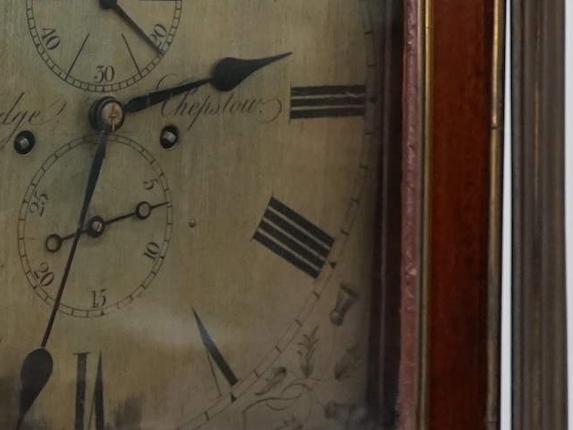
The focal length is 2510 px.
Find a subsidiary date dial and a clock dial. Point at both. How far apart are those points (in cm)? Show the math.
Subsidiary date dial: at (104, 230), depth ≈ 105.2 cm
Clock dial: at (87, 19), depth ≈ 104.6 cm
Offset across the image ≈ 8.9 cm
Depth offset = 105.2 - 104.6 = 0.6 cm
Distance = √(offset across the image² + depth offset²) = √(8.9² + 0.6²) = 8.9 cm
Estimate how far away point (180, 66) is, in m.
1.071
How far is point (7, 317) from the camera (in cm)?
103.3
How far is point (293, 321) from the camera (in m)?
1.100
